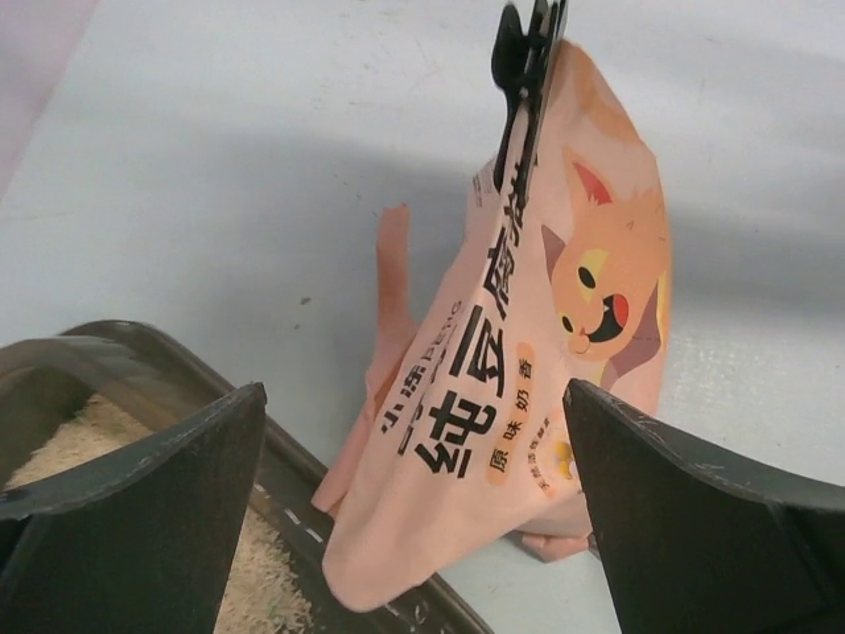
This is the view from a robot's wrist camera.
The approach depth from the fingertips to the black clip @ (520,53) is about twelve centimetres.
From where the picture was taken, the bag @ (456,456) is about eighteen centimetres away.
The arm's lateral step to align the jaws with the black clip @ (520,53) is four centimetres to the right.
